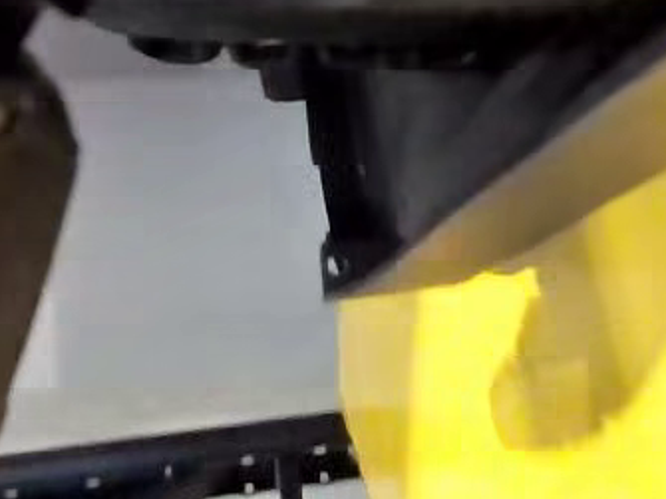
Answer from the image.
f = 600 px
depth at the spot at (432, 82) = 14 cm
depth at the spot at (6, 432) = 56 cm
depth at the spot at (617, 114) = 8 cm
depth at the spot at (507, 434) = 21 cm
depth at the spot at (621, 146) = 9 cm
